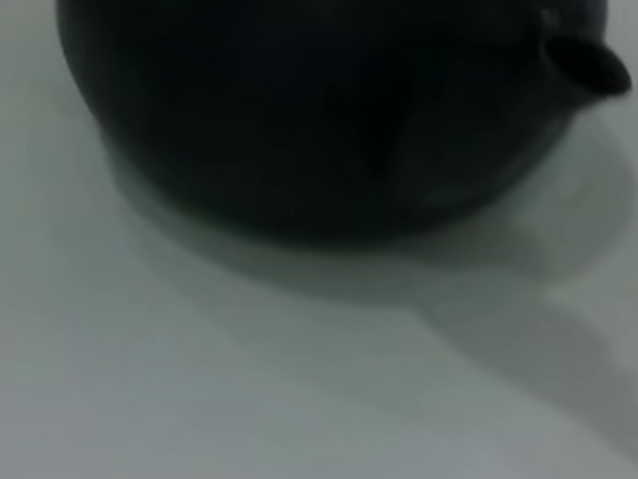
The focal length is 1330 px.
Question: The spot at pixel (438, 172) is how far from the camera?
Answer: 10.8 inches

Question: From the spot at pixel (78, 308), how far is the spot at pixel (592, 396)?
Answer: 4.5 inches

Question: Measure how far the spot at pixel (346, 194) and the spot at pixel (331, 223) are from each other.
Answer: 0.5 inches

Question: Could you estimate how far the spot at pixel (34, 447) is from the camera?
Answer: 10.3 inches

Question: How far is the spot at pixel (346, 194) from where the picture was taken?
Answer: 11.2 inches

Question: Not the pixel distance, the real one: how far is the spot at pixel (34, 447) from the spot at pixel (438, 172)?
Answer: 3.9 inches

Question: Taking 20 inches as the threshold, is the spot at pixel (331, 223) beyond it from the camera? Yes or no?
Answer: no

